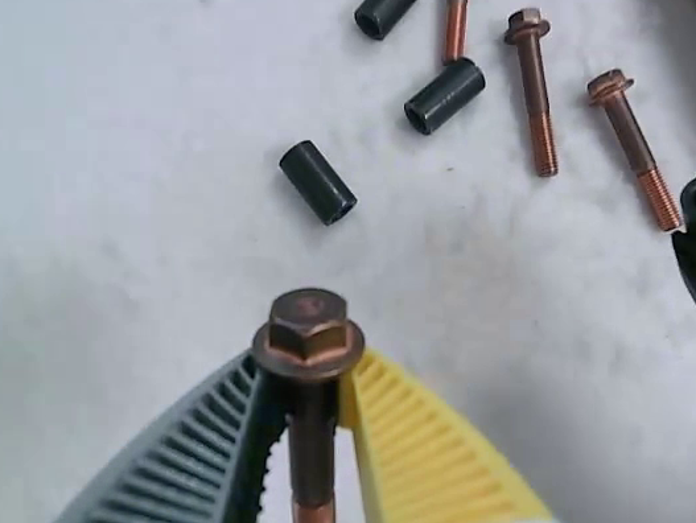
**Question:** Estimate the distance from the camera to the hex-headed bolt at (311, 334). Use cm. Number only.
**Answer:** 11.1

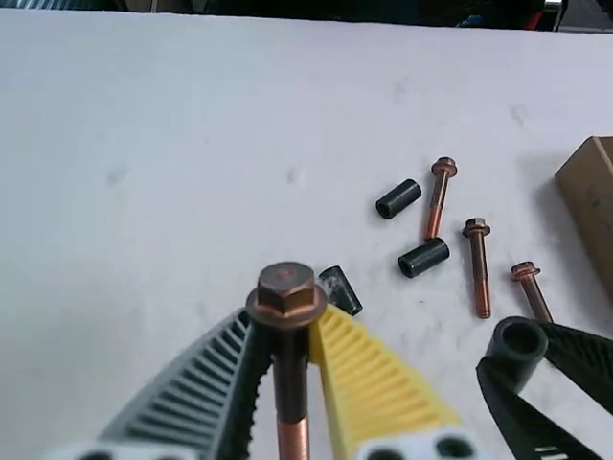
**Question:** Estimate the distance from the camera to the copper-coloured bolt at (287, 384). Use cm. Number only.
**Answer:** 12.2

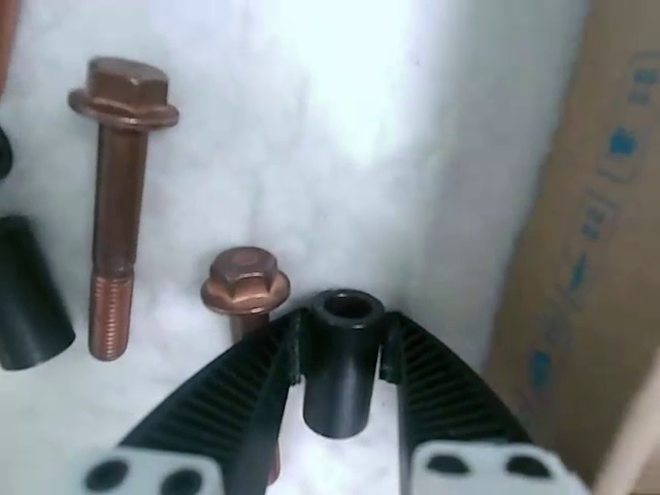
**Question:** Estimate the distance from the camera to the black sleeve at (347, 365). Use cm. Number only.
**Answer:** 10.8

